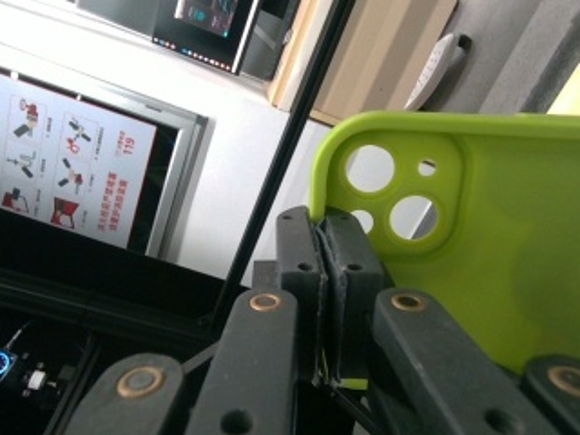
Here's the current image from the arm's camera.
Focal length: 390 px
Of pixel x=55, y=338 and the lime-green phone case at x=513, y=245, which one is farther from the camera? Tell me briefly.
Pixel x=55, y=338 is the more distant one.
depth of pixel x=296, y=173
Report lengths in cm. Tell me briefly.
Around 134.6 centimeters.
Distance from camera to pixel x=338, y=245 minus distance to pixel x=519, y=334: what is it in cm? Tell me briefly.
-4.1 centimeters.
